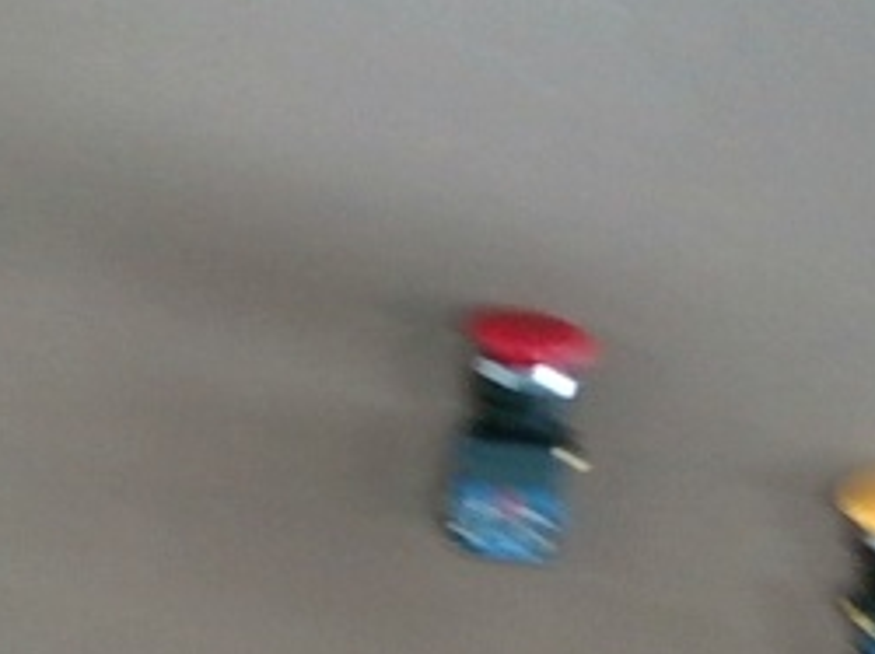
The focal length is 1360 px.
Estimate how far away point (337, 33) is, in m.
0.434
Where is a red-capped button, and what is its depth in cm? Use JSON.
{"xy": [530, 340], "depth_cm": 43.1}
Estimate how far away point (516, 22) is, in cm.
43.1
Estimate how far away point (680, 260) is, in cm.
44.8
